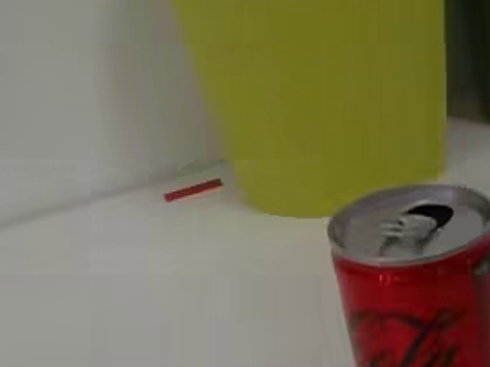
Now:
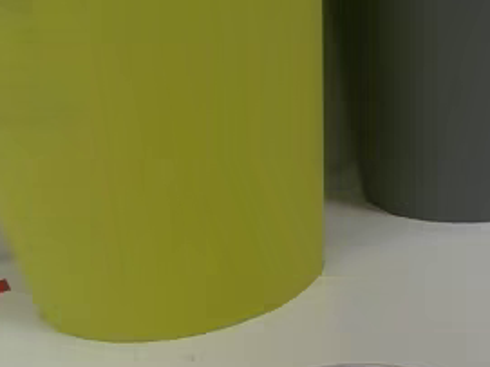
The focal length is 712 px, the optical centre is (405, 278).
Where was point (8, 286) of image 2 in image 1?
[221, 183]
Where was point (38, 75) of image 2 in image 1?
[251, 31]
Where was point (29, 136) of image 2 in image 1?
[244, 72]
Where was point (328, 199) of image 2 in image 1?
[454, 116]
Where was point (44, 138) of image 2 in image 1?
[253, 73]
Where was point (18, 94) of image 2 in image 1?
[238, 45]
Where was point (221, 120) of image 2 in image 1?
[369, 57]
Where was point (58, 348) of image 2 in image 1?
[260, 220]
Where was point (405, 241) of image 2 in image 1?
out of view
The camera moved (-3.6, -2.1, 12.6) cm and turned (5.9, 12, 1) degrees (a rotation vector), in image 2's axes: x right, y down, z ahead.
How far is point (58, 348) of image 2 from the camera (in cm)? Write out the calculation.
In image 1: (260, 220)
Lens distortion: small
Corrected for the turn = (260, 220) rotated by (-5.9, -12, -1) degrees = (95, 296)
Disparity in y = 296 - 348 = -52 px
Pixels from centre = 296 - 278 = 18 px
Depth = (focal length * move down - pixels from centre * move ahead) / disparity = (712 * (-2.1) - 18 * 12.6) / (-52) = (-1495.2 - 226.8) / (-52) = -1722 / (-52) = 33.1 cm
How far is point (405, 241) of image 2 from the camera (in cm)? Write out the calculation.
In image 1: out of view, so can't triangulate
Estimated depth ~ 42.9 cm
